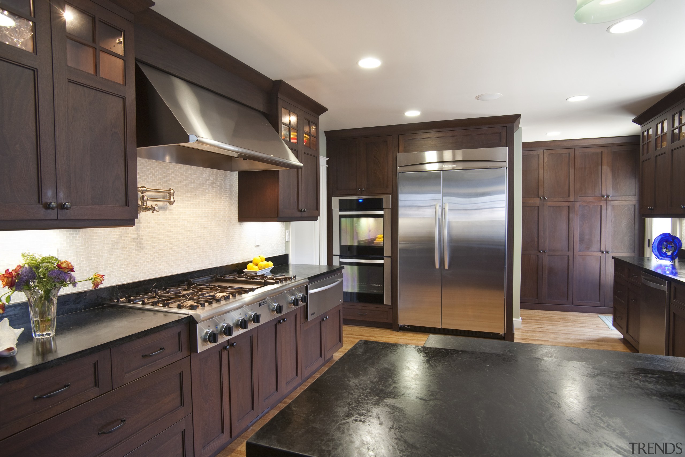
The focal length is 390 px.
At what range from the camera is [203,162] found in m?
2.87

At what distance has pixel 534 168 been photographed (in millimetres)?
5879

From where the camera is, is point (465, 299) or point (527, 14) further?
point (465, 299)

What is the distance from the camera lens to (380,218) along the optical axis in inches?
190

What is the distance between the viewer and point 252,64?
2846 millimetres

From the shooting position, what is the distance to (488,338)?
4395 mm

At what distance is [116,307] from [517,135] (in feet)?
14.8

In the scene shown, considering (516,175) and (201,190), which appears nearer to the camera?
(201,190)

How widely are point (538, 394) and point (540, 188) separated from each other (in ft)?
18.2

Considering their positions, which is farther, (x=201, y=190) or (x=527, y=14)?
(x=201, y=190)

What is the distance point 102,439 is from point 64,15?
176 cm

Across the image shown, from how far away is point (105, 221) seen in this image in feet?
6.15

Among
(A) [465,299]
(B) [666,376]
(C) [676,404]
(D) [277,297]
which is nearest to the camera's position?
(C) [676,404]

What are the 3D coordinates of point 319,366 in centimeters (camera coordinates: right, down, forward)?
(-20, 122, 344)

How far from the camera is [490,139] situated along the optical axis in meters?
4.40

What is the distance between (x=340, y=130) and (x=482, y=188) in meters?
1.88

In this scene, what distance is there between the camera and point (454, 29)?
7.66 feet

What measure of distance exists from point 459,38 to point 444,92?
1.08m

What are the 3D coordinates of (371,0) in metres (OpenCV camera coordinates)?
(0.15, -1.18, 2.02)

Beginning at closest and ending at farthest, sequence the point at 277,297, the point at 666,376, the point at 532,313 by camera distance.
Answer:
1. the point at 666,376
2. the point at 277,297
3. the point at 532,313

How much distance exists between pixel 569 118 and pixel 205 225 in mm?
4111

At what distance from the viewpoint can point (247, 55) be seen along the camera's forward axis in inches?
106

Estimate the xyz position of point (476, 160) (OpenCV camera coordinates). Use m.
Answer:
(1.48, -0.75, 4.32)
